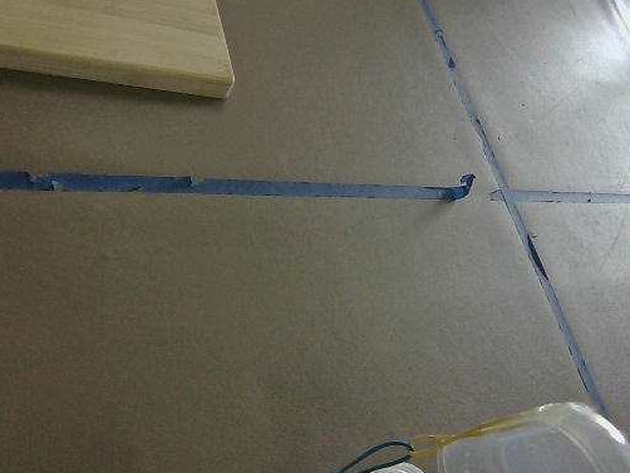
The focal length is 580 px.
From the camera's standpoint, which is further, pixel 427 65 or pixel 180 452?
pixel 427 65

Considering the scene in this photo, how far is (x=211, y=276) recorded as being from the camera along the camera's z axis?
31.1 cm

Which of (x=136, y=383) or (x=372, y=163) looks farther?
(x=372, y=163)

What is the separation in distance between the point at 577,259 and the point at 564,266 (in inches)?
0.94

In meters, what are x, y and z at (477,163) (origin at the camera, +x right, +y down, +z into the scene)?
(0.133, -0.060, 0.473)

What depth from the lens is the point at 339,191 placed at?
1.259 ft

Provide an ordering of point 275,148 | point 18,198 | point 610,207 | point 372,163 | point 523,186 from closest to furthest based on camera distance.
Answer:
point 18,198 → point 275,148 → point 372,163 → point 523,186 → point 610,207

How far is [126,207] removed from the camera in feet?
1.002

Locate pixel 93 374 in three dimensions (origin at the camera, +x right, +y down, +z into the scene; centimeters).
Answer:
(-9.7, 6.1, 26.2)

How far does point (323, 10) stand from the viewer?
18.37 inches

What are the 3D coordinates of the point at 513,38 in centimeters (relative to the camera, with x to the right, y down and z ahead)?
(21.1, -21.0, 60.9)

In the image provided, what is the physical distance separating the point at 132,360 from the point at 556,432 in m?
0.184

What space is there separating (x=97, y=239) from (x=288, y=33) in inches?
8.87

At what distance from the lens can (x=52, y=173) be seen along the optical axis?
11.60 inches

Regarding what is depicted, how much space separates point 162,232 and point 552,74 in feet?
1.585

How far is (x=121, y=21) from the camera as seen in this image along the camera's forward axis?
0.340m

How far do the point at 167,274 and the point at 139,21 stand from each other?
156mm

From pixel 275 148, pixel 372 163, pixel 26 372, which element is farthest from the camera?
pixel 372 163

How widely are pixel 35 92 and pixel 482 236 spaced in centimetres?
30.9

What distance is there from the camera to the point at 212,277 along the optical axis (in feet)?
1.021

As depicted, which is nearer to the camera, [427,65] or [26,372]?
[26,372]

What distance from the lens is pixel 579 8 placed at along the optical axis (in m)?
0.742

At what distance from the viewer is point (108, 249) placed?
29.1 centimetres
